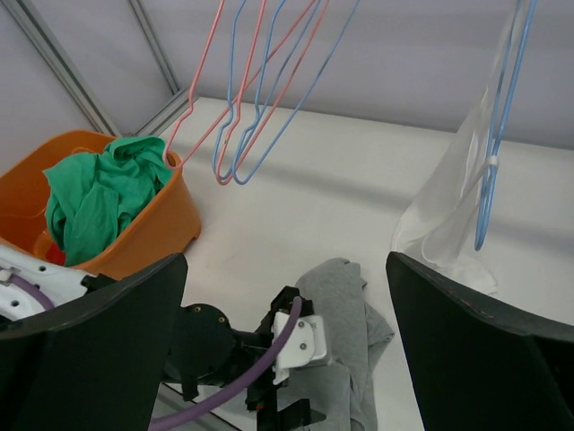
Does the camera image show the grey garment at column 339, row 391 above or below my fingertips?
Below
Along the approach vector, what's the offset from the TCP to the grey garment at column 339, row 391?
1.2 in
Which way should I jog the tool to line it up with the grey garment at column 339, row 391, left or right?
Right
